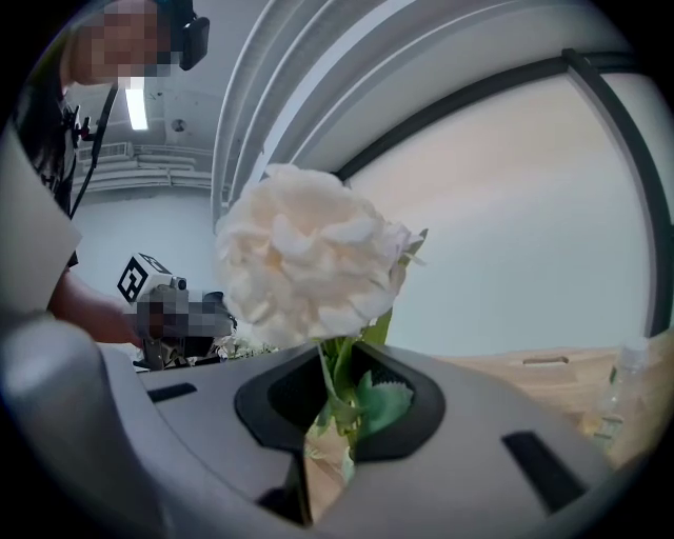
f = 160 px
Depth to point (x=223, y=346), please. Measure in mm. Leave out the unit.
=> 166
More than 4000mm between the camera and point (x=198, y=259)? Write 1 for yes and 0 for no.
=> 0
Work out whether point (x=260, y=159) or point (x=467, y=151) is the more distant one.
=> point (x=260, y=159)
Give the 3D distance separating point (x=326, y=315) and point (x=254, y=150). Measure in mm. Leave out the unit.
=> 1348
